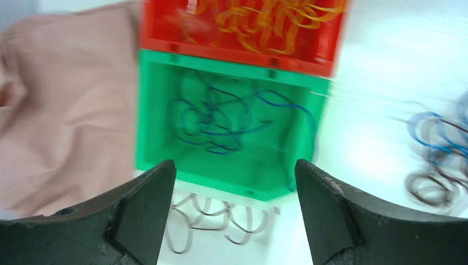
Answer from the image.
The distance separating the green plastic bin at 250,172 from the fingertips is 4.5 in.
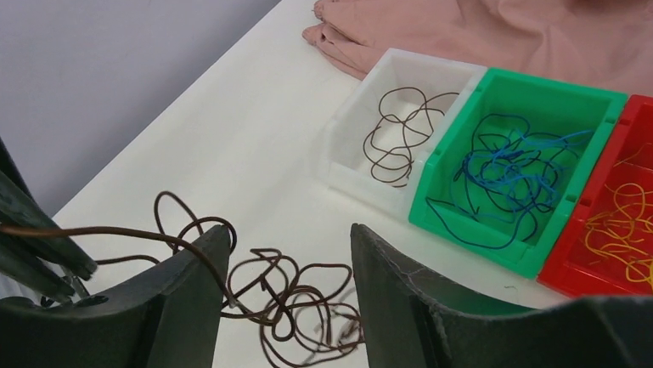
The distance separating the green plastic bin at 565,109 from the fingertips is 14.1 in.
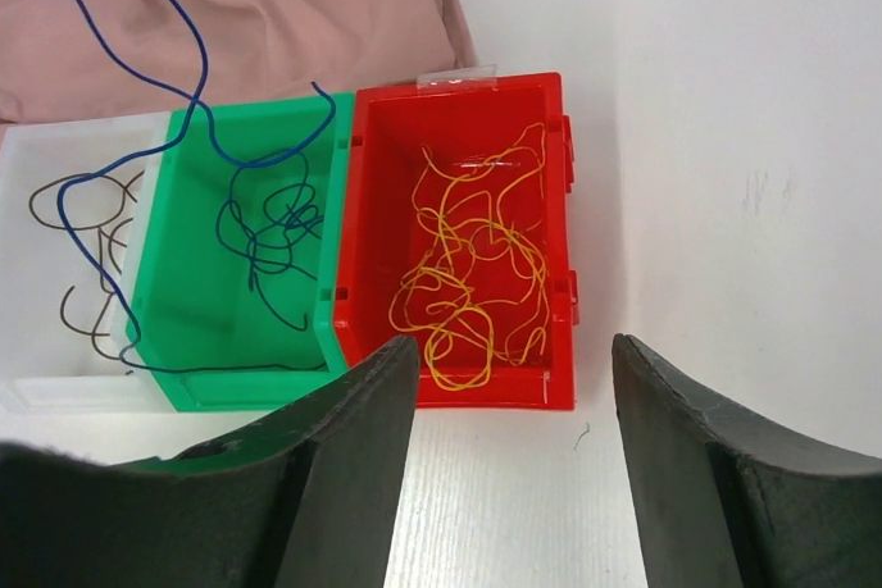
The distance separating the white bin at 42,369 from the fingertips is 14.9 in.
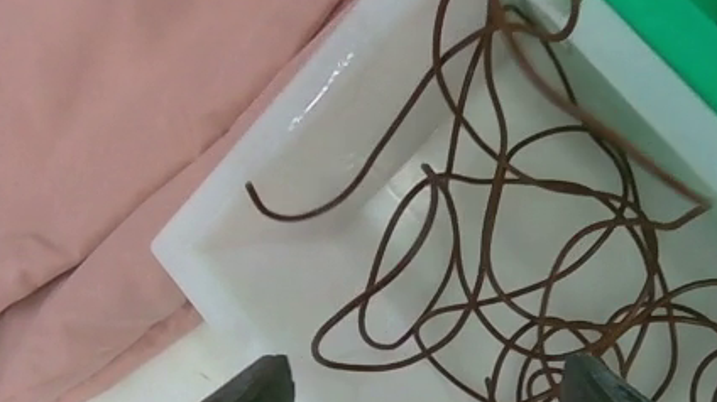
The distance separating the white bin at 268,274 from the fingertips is 2.7 in.
